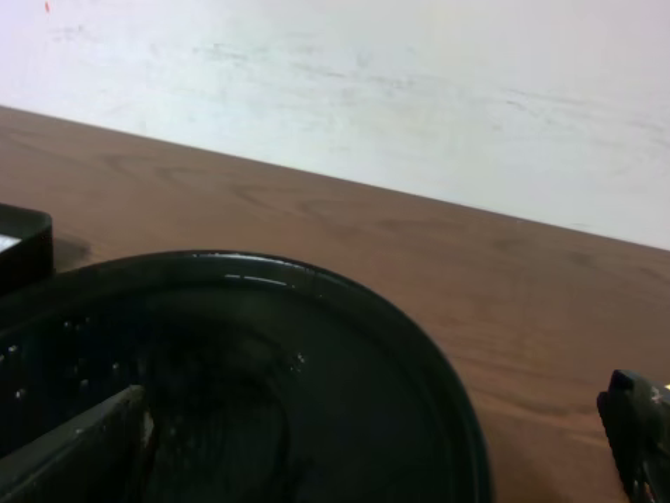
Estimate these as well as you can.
- 3D dist point column 666, row 167 to point column 11, row 89: 37.6 inches
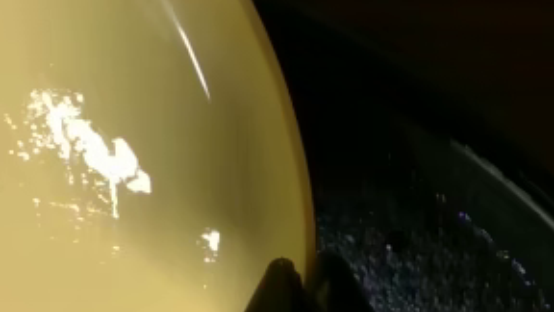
- 3D dist point column 410, row 60 to point column 31, row 191: 3.1 inches
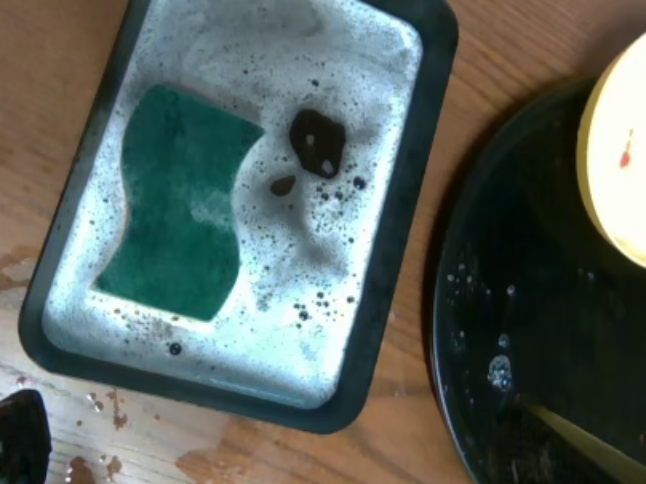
- 3D dist point column 566, row 187 to point column 450, row 427: 7.6 inches
